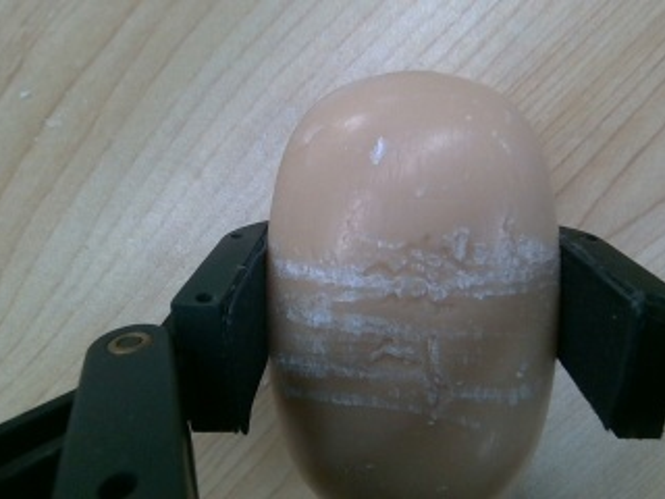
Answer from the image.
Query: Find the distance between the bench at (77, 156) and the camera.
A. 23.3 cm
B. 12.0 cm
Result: B
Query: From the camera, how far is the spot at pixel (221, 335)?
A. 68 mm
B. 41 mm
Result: A
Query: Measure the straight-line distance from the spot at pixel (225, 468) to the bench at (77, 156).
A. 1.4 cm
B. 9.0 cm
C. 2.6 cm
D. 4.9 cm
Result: B
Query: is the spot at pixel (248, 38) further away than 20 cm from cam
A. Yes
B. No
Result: B
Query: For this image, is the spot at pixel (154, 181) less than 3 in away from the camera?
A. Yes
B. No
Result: B
